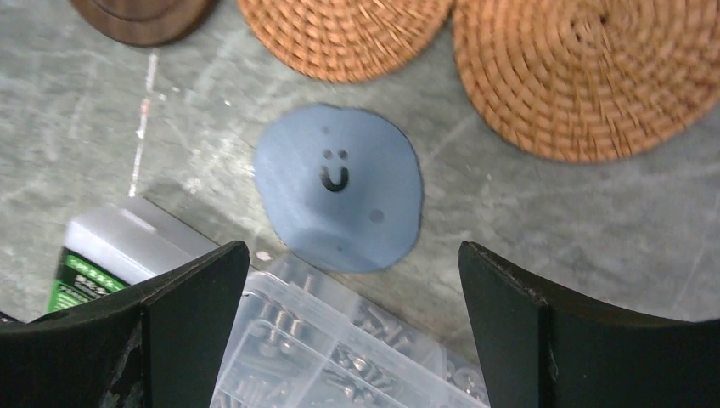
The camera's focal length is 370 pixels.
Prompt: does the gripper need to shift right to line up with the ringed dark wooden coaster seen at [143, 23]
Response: No

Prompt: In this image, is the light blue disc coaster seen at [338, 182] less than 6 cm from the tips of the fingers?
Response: Yes

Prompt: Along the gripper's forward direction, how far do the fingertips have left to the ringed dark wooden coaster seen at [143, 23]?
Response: Close to 9.1 cm.

